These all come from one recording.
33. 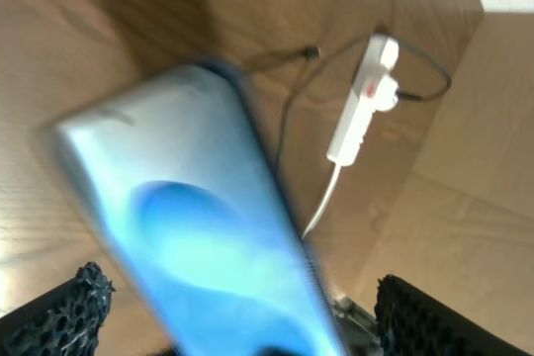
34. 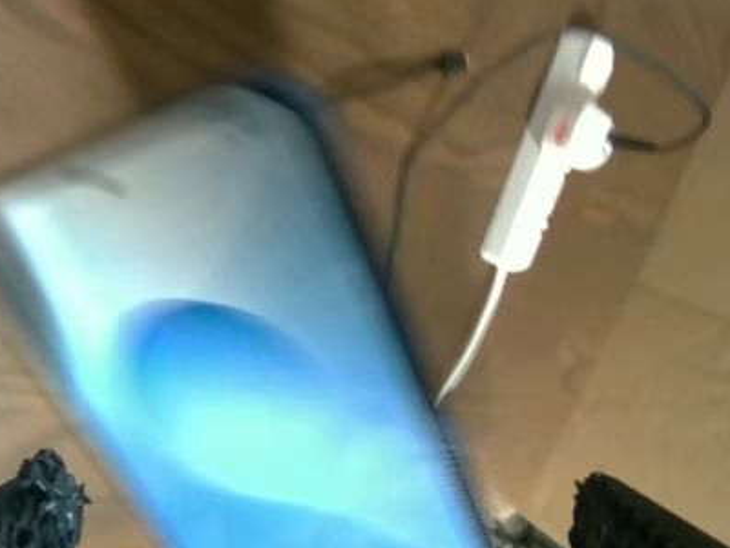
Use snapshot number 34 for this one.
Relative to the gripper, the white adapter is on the right.
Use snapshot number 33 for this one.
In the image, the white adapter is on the right.
